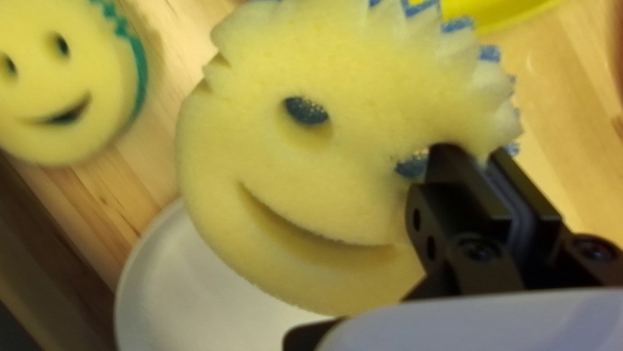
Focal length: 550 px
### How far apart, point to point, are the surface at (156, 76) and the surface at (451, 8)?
Roughly 0.166 m

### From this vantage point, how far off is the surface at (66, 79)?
Roughly 0.281 m

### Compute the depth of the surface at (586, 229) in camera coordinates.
Roughly 0.335 m

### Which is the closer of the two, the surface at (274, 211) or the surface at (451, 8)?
The surface at (274, 211)

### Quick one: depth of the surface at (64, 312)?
Roughly 0.382 m

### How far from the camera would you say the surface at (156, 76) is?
Roughly 0.317 m

